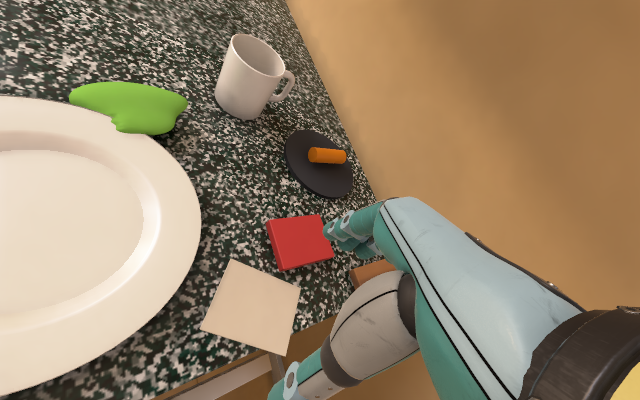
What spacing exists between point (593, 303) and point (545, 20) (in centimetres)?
43.0

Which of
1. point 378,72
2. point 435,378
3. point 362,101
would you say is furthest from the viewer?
point 362,101

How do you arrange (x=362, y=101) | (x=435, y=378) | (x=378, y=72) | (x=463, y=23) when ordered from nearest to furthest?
(x=435, y=378) → (x=463, y=23) → (x=378, y=72) → (x=362, y=101)

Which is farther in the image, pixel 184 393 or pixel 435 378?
pixel 184 393

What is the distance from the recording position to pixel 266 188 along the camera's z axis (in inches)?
15.48

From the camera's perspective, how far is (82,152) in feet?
0.889

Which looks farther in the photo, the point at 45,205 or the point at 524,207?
the point at 524,207

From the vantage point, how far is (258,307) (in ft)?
0.991

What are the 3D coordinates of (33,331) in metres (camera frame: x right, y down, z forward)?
(-0.210, 0.096, 0.191)

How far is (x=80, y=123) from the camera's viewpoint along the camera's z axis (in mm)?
275

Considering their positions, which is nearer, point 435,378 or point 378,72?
point 435,378

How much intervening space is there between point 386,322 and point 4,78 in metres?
0.428

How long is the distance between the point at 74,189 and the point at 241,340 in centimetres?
22.4

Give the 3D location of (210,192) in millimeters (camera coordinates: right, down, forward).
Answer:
(-142, -10, 339)

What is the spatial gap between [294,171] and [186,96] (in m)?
0.196

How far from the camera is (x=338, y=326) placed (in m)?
0.106

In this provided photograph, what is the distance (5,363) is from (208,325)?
0.135 metres

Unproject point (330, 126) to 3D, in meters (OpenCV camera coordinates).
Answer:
(0.023, -0.162, 0.573)

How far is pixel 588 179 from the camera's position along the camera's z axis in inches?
14.75

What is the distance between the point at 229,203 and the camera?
0.347 metres

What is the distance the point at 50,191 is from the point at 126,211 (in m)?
0.061

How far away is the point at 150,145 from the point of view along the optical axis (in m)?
0.306

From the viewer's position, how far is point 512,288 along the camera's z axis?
0.224ft
